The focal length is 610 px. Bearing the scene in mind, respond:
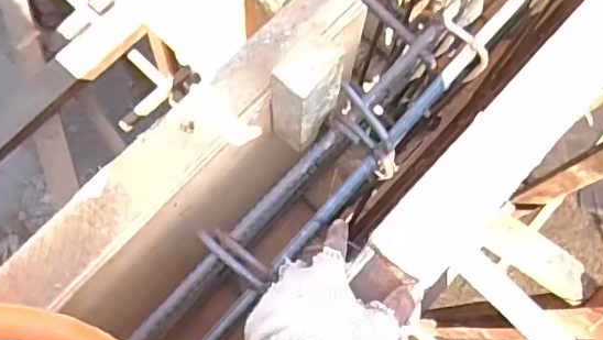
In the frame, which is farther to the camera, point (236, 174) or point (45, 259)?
point (236, 174)

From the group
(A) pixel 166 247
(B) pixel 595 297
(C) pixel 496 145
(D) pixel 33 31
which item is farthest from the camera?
(C) pixel 496 145

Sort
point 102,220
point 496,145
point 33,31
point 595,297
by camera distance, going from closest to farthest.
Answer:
1. point 102,220
2. point 595,297
3. point 33,31
4. point 496,145

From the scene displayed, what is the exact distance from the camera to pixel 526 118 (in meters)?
2.62

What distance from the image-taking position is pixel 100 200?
0.54m

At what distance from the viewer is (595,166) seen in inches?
65.97

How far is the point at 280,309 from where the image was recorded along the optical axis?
1.556ft

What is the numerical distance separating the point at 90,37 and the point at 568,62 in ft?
5.98

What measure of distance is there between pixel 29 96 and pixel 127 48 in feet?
1.14

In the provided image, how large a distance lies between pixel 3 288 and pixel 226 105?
9.74 inches

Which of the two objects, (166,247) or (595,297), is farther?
(595,297)

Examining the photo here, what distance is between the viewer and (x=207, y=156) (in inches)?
21.49

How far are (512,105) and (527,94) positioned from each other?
8.4 centimetres

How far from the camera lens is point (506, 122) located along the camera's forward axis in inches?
105.92

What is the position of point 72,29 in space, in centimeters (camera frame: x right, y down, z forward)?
(-84.2, -51.7, 222.3)

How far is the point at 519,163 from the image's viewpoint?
2686 mm

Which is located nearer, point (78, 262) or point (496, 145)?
point (78, 262)

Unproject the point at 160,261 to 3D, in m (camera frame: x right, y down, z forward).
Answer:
(-0.149, 0.096, 0.643)

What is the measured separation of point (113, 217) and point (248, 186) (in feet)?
0.61

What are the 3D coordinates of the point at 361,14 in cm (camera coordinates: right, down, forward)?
(5.9, -15.3, 60.2)

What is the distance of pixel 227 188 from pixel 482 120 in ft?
7.42

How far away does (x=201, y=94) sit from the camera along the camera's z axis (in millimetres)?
565

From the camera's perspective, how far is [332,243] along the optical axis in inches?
20.68
